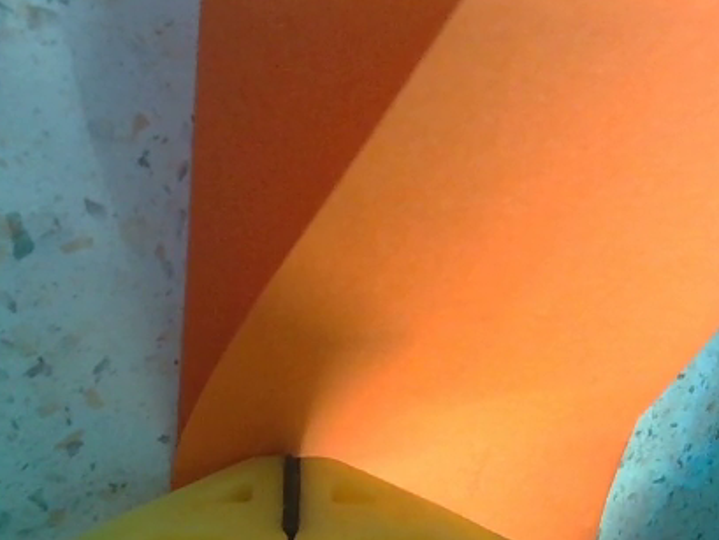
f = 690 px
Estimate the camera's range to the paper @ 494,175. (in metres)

0.100 metres, roughly.

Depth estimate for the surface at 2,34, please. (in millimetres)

The depth is 59 millimetres.

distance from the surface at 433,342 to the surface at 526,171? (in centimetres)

I get 2.9 centimetres.

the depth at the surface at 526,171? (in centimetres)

Roughly 10.3 centimetres from the viewpoint.

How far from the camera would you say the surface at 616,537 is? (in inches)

It's roughly 6.4 inches from the lens.

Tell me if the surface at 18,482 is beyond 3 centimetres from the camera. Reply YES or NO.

YES

